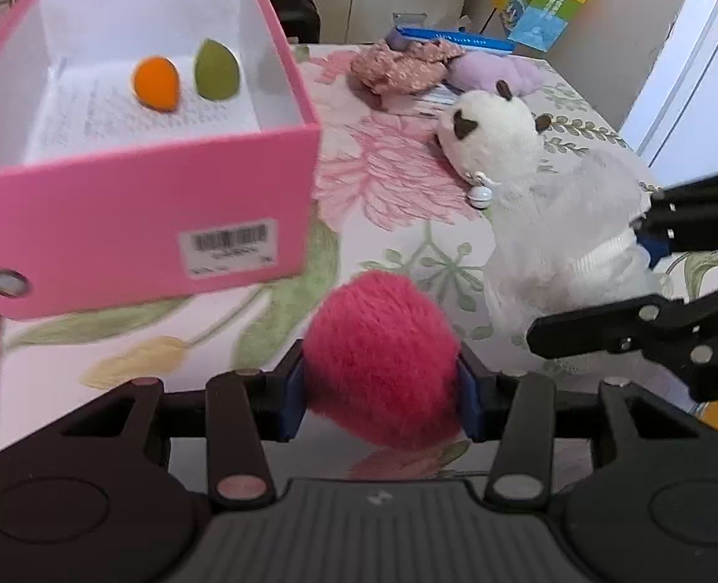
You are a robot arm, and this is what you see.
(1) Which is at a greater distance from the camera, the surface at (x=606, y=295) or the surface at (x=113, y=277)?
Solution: surface at (x=113, y=277)
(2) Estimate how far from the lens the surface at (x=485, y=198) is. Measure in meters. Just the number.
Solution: 0.331
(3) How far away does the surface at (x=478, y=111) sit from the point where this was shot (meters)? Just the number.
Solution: 0.307
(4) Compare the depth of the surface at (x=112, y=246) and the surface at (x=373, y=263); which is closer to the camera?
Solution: surface at (x=112, y=246)
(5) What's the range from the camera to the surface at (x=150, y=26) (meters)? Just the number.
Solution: 0.355
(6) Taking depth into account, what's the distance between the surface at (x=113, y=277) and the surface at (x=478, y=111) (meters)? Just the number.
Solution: 0.259
